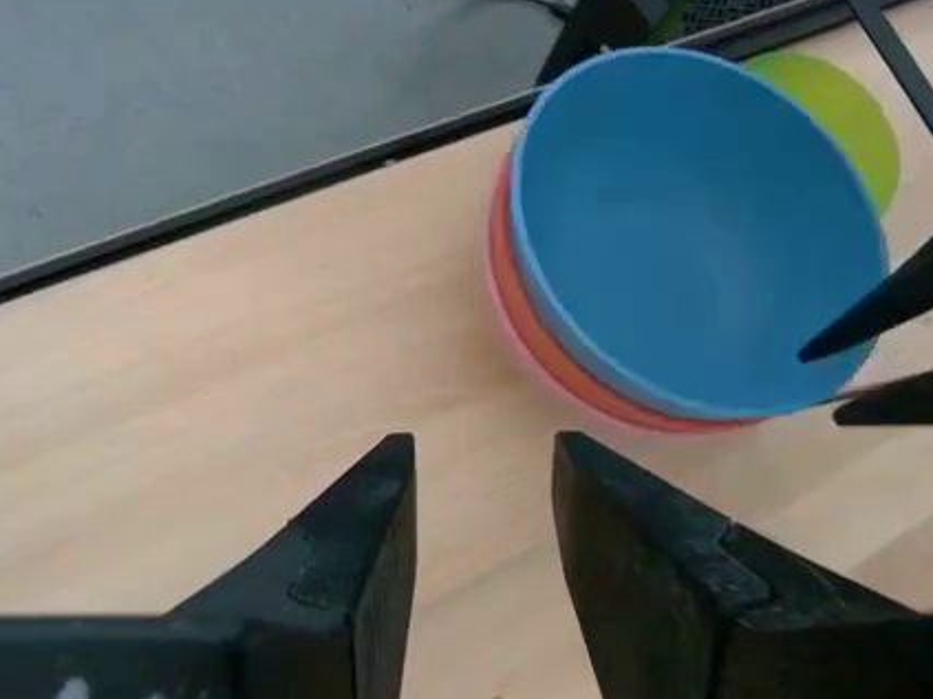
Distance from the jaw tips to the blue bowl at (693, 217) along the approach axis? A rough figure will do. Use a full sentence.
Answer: The fingertips would draw even with the blue bowl at (693, 217) after a forward move of 220 mm.
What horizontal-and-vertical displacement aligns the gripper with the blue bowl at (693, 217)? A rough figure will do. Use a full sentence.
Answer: For the TCP to aim directly at the blue bowl at (693, 217), the required in-plane correction is 107 mm to the right and 1 mm up.
